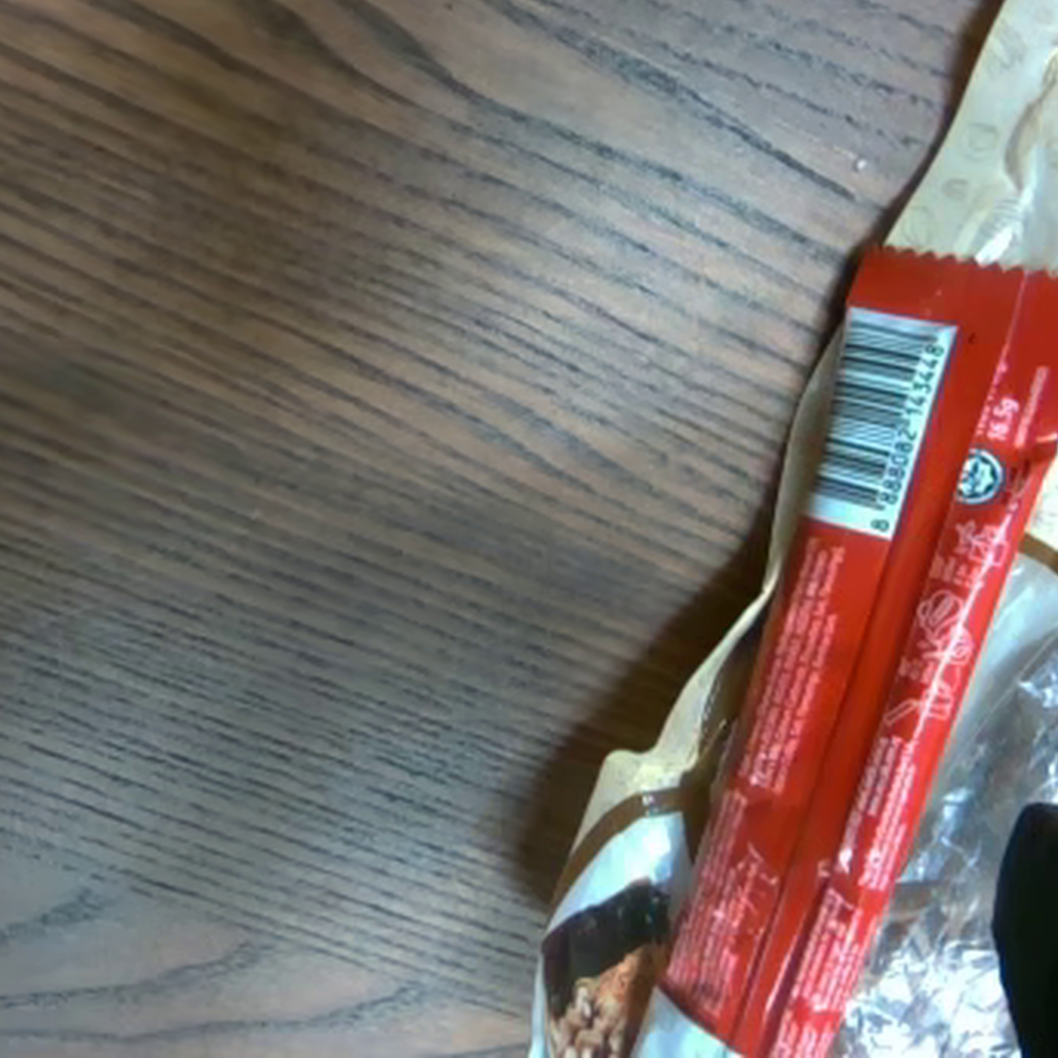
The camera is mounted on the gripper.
Edge to edge, the barcode spans 1.3 cm.
The longest visible dimension of the barcode is 3.2 cm.
A straight line from the red wrapper at (x=967, y=339) to the barcode at (x=893, y=349) would be 1.0 cm long.
In camera coordinates, the barcode has a depth of 14.8 cm.
